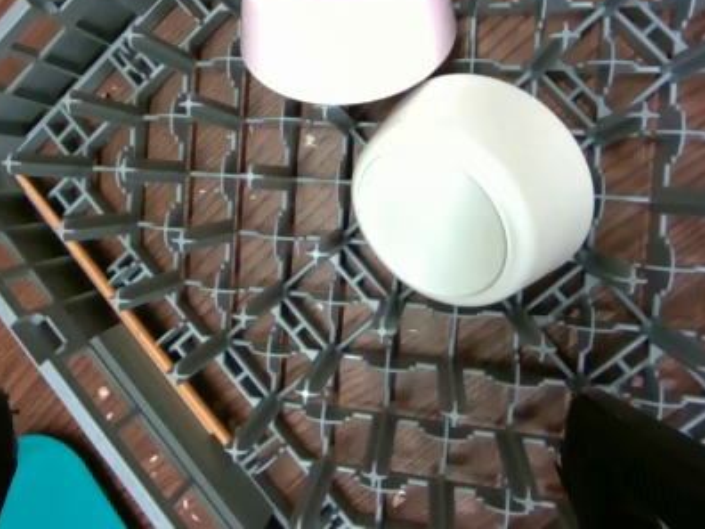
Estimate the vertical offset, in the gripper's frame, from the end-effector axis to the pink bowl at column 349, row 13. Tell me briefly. You need 1.6 in up.
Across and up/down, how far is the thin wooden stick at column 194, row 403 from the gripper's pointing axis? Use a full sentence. The gripper should go 2.5 in to the left and 8.2 in down.
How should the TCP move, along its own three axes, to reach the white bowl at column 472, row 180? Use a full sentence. You'd move 3.1 in to the right, 0.9 in down and 6.3 in forward.
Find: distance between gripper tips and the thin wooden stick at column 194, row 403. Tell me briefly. Distance is 12.3 in.
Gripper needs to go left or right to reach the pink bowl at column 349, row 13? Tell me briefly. For the pink bowl at column 349, row 13, it's right.
